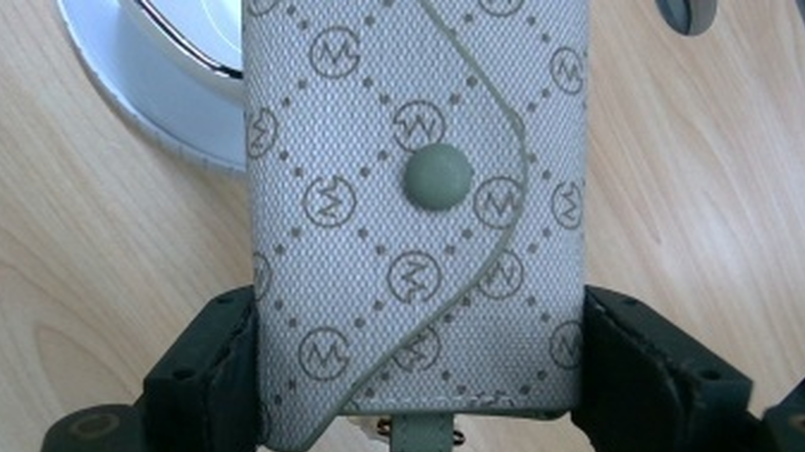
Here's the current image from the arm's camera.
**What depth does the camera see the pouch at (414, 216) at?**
About 8.0 cm.

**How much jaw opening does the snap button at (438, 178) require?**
About 1.0 cm.

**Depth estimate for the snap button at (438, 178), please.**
About 7.7 cm.

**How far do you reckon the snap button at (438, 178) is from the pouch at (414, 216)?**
About 0.7 cm.

